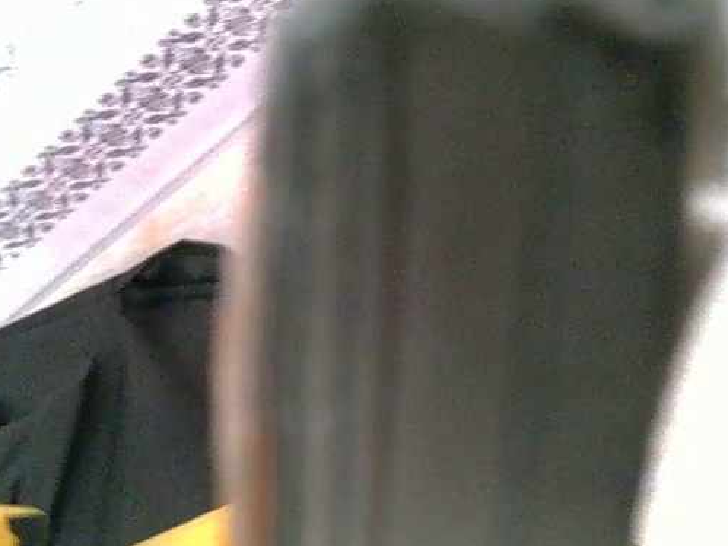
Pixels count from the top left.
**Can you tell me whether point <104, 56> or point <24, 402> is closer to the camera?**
Point <24, 402>.

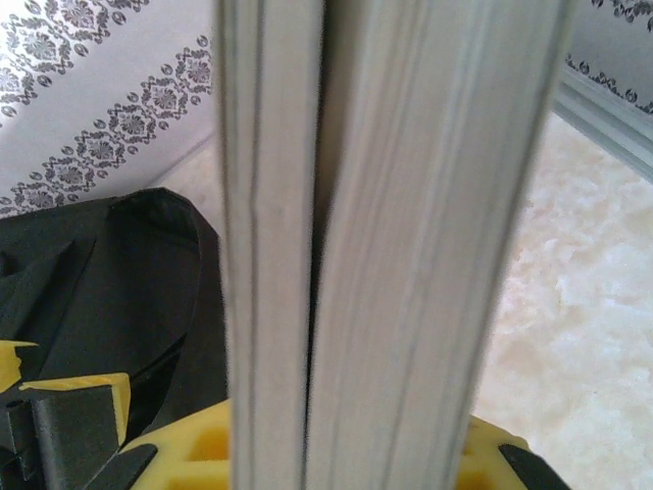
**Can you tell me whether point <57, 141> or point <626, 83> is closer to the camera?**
Point <626, 83>.

